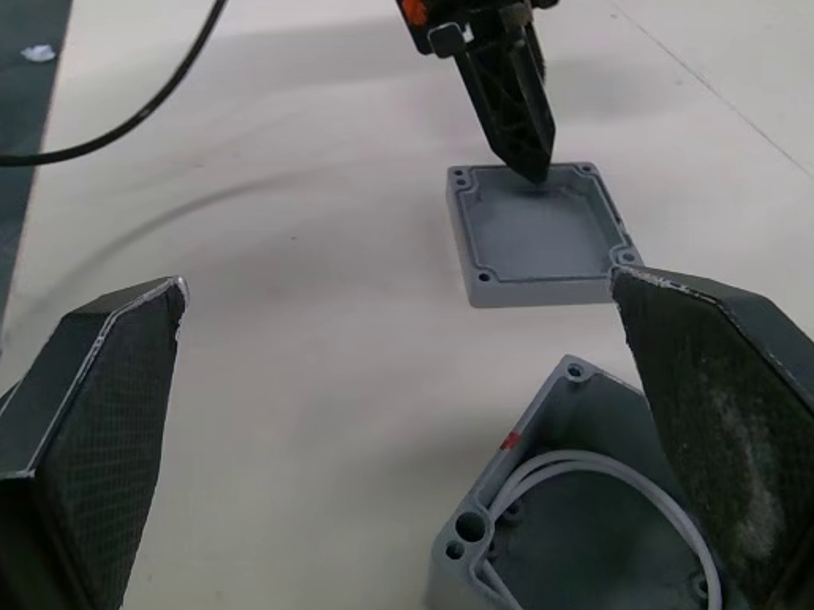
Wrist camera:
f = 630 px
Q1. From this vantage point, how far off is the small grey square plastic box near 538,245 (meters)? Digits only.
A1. 0.258

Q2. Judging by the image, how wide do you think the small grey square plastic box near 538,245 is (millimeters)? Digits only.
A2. 69

